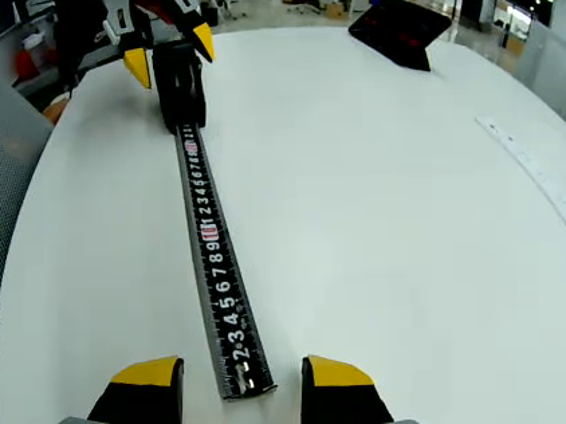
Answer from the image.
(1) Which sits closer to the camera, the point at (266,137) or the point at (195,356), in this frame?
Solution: The point at (195,356).
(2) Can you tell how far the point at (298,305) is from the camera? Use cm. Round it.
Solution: Approx. 16 cm.
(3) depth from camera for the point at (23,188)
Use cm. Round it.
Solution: Approx. 23 cm.
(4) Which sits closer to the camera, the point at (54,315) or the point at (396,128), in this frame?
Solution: The point at (54,315).
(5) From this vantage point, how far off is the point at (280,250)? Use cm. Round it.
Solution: Approx. 18 cm.
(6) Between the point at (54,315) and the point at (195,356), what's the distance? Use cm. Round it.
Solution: Approx. 11 cm.
